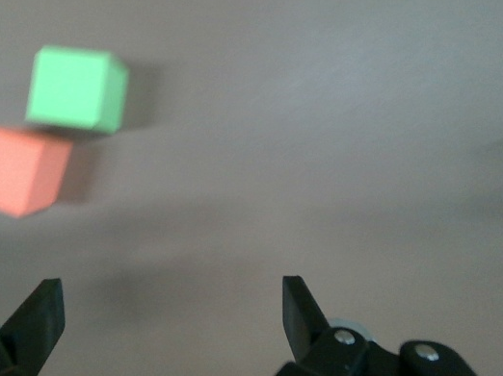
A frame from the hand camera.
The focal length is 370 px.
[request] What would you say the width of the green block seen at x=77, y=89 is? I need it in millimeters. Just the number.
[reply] 83
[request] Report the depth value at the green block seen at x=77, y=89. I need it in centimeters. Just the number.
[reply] 30.6
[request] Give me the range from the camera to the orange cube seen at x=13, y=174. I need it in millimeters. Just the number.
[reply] 308
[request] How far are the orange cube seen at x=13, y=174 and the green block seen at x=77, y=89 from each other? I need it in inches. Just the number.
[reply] 3.5
